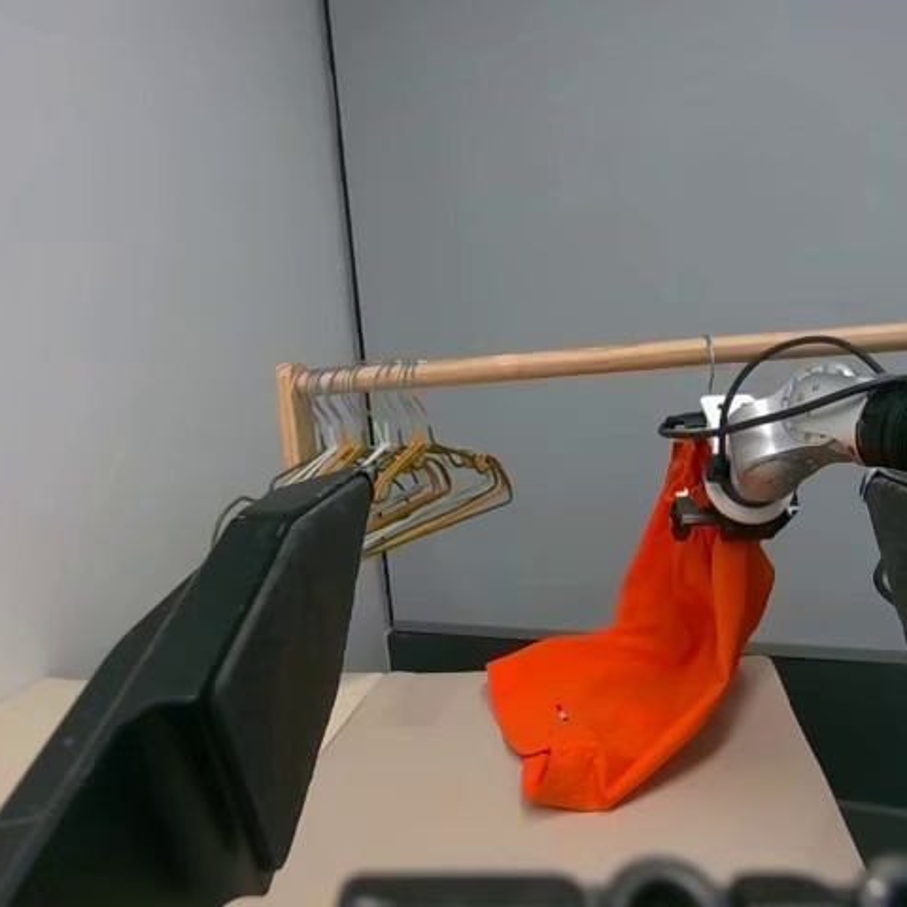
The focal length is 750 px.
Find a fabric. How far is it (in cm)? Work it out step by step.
Location: (596, 707)
Edge pixels: (522, 781), (726, 540)
Size in pixels = sqrt((726 - 522)^2 + (781 - 540)^2) = 316 px
Real size ≈ 23.3 cm
Distance = focal length * real size / size in pixels = 750 * 23.3 / 316 = 55.3 cm
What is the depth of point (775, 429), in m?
0.501
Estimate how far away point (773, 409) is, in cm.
50.2
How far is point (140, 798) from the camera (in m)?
0.060
